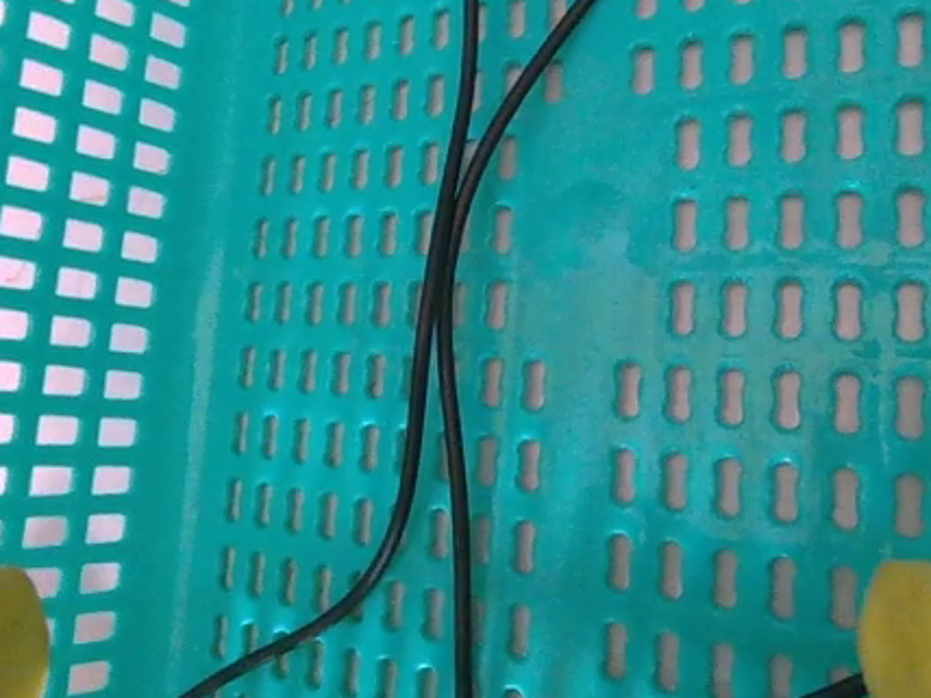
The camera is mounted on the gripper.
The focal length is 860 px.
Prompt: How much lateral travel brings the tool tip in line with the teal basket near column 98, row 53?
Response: 3.1 in to the left, more or less.

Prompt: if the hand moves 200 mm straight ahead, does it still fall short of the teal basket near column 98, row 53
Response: no

